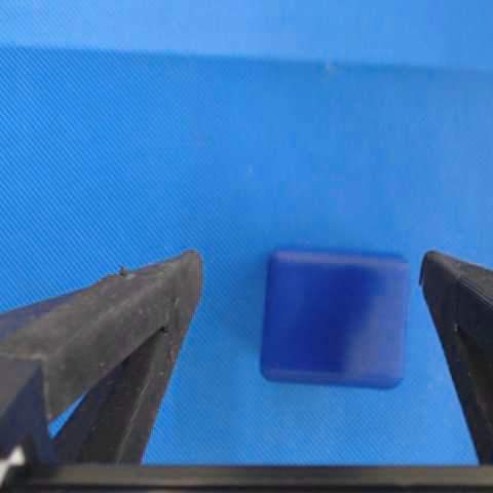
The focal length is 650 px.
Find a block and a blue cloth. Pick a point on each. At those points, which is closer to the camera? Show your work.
Block: at (335, 319), depth ≈ 18.3 cm
Blue cloth: at (312, 154), depth ≈ 22.4 cm
Comparison: 18.3 < 22.4
Closer to the camera: block
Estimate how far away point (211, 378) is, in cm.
21.9
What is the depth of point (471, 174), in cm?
22.6
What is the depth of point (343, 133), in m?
0.22
